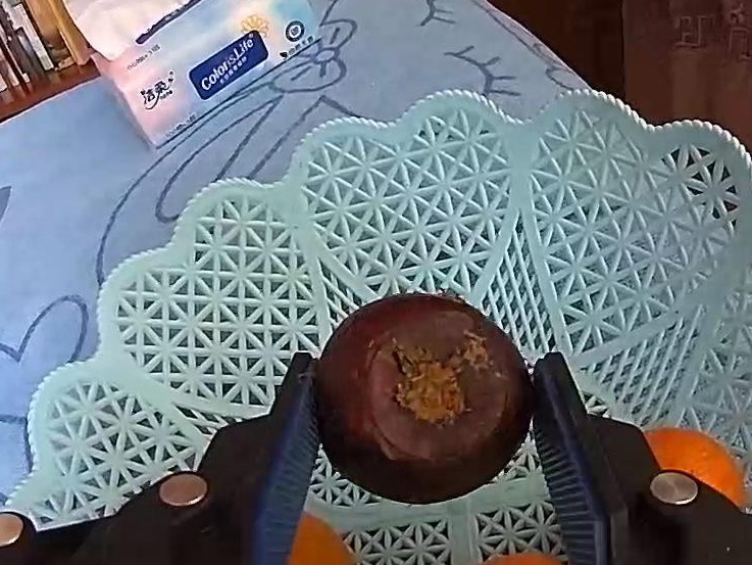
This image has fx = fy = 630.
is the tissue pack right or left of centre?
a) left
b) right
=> a
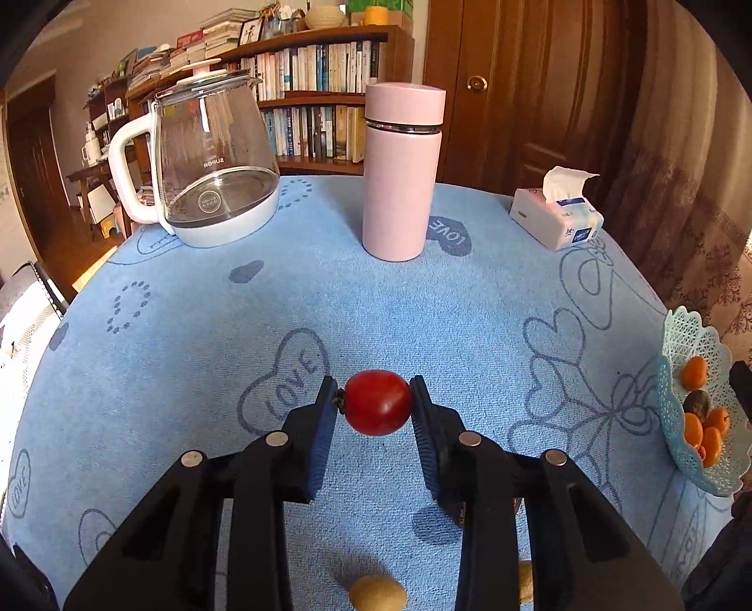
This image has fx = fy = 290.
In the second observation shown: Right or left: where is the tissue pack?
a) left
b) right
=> b
